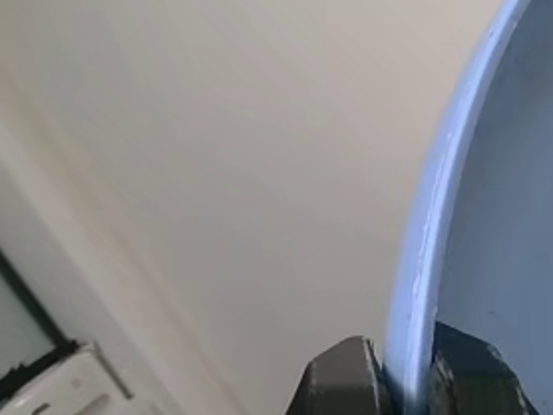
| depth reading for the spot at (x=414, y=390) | 3 in |
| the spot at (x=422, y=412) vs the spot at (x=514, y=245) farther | The spot at (x=514, y=245) |
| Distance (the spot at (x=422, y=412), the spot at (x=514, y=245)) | 2 in |
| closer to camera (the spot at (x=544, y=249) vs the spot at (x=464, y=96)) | The spot at (x=464, y=96) |
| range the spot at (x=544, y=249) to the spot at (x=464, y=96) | 2 in |
